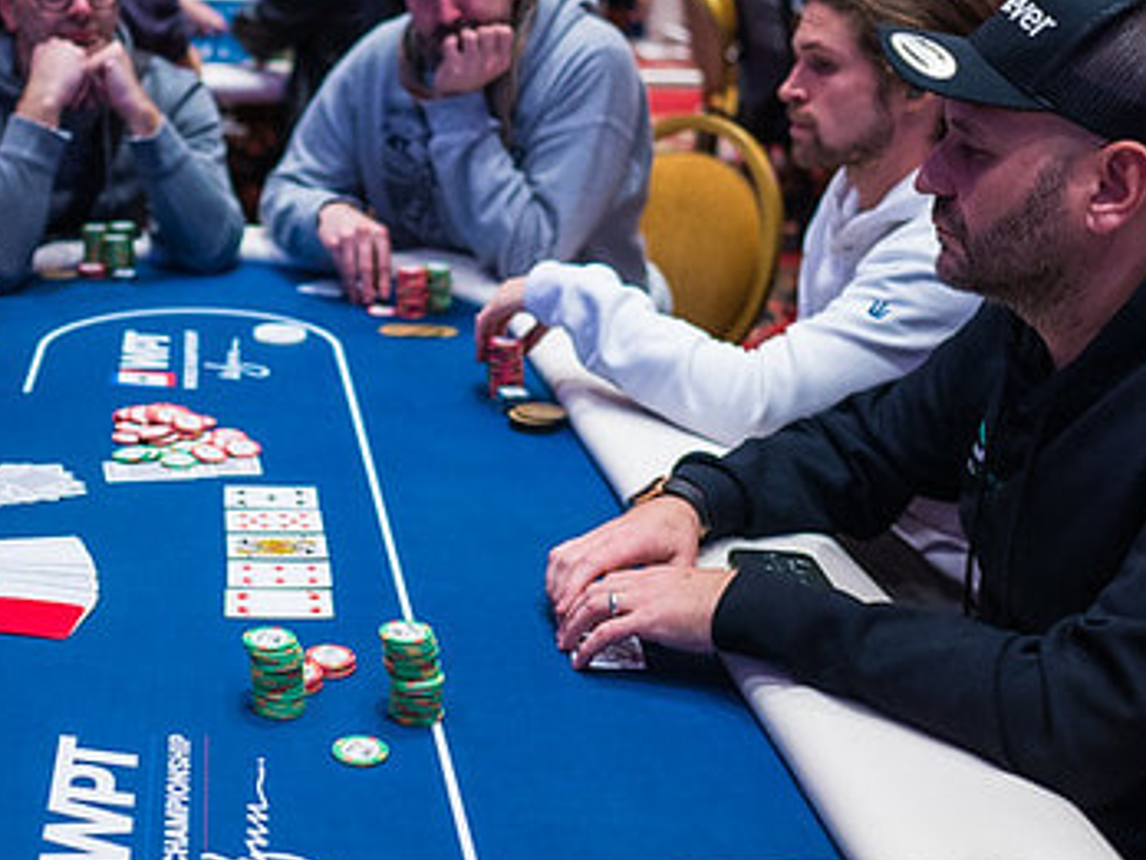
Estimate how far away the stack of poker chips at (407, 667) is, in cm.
138.4
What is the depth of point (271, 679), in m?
1.377
